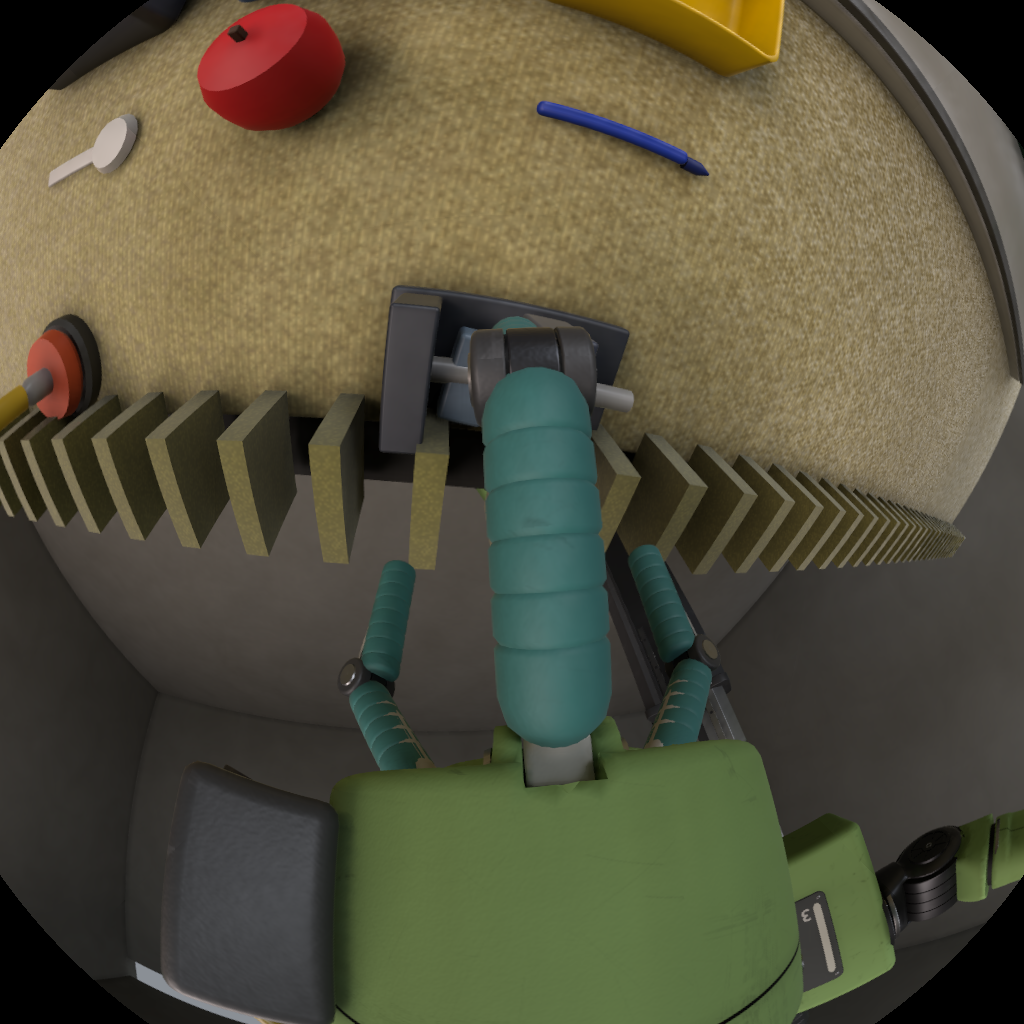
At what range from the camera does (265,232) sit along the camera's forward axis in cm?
13.8

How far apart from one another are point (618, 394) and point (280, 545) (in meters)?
1.470

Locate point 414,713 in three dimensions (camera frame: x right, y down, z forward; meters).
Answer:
(-0.707, 1.462, 2.418)

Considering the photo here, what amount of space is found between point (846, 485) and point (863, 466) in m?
0.037

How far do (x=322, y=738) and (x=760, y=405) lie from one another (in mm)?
3339

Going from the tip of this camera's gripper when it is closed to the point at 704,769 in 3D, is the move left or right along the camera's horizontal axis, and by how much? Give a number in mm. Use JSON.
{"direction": "right", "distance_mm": 20}

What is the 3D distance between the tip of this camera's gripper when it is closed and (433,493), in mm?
73

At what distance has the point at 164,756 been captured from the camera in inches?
65.88

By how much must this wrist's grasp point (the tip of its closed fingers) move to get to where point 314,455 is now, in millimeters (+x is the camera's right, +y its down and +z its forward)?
(-98, -25, 33)

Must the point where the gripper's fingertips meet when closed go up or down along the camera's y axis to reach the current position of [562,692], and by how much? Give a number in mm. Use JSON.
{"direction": "down", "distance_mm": 21}

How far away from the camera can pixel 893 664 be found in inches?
43.92

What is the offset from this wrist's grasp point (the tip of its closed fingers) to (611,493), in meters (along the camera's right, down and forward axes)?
(0.053, -0.008, 0.077)

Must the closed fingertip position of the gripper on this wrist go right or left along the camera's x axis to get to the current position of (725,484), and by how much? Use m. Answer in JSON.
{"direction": "right", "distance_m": 0.152}

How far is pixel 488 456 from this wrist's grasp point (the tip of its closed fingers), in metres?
0.087

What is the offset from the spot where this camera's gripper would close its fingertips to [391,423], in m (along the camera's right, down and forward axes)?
(-0.060, -0.040, 0.039)

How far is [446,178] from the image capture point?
5.61 inches

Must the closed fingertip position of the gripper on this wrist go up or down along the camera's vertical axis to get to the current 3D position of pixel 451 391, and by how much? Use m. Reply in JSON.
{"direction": "up", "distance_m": 0.061}

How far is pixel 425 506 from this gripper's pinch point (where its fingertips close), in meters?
0.079

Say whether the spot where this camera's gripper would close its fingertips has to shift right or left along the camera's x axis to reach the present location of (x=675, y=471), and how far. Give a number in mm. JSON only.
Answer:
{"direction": "right", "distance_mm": 102}

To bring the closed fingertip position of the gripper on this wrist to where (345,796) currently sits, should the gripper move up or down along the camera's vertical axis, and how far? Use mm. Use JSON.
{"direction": "down", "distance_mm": 41}
